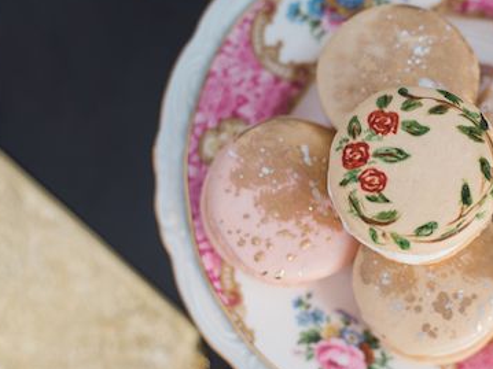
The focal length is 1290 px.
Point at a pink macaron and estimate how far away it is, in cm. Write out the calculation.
Location: (276, 205)
Edge pixels: (257, 126), (295, 283)
Apparent span = √((295 - 257)² + (283 - 126)²) = 162 px
Real span ≈ 4.5 cm
Depth = focal length × real span / apparent span = 1290 × 4.5 / 162 = 35.8 cm
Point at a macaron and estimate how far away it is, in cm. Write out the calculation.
Location: (415, 173)
Edge pixels: (411, 264), (420, 88)
Apparent span = √((420 - 411)² + (264 - 88)²) = 176 px
Real span ≈ 4.4 cm
Depth = focal length × real span / apparent span = 1290 × 4.4 / 176 = 32.3 cm
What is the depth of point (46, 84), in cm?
46.5
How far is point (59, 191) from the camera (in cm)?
46.5
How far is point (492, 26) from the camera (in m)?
0.393
